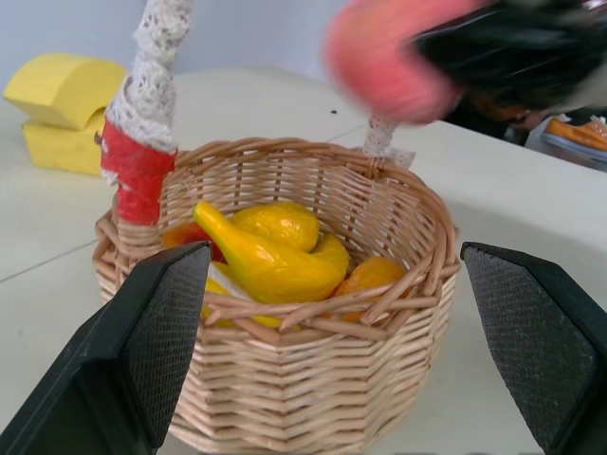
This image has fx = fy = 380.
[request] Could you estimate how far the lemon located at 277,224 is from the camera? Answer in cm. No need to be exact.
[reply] Roughly 26 cm
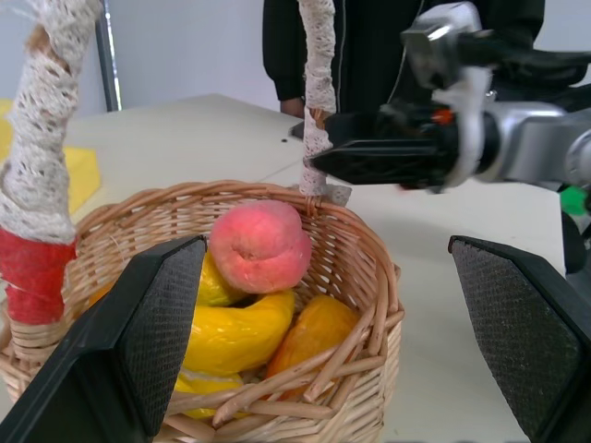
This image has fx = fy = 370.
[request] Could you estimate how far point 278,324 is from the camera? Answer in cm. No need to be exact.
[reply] Roughly 22 cm
